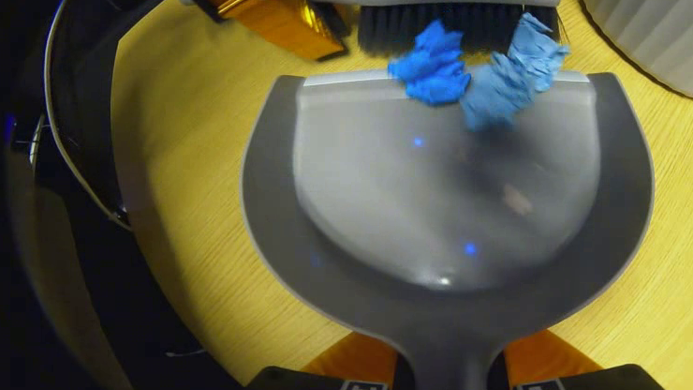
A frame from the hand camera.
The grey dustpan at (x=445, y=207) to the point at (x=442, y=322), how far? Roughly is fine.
7 cm.
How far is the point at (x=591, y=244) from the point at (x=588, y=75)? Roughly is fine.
12 cm.
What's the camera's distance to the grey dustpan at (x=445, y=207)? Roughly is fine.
15 cm.
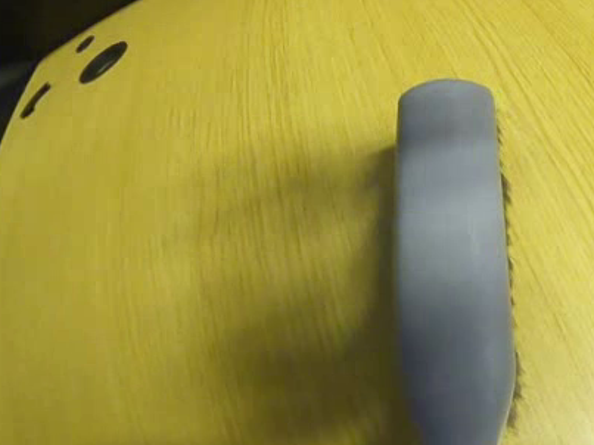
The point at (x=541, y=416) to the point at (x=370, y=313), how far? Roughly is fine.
7 cm.
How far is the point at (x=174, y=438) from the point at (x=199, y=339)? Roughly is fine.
5 cm.
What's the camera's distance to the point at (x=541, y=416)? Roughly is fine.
12 cm.
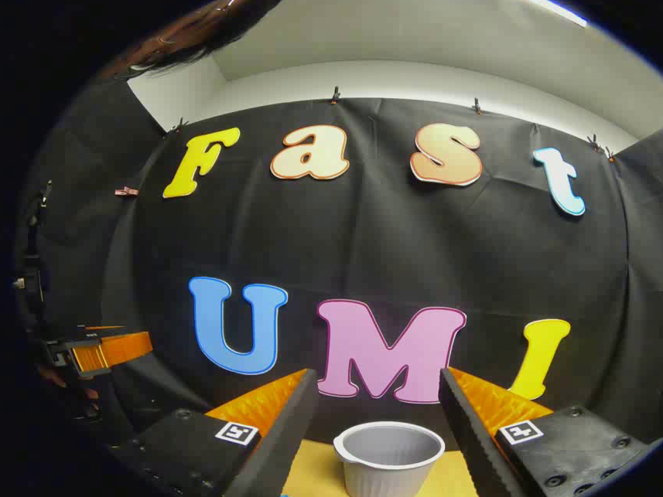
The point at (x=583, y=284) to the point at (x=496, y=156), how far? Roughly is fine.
54 cm.
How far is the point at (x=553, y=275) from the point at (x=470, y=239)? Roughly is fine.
29 cm.
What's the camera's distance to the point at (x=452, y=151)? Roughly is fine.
65 cm.
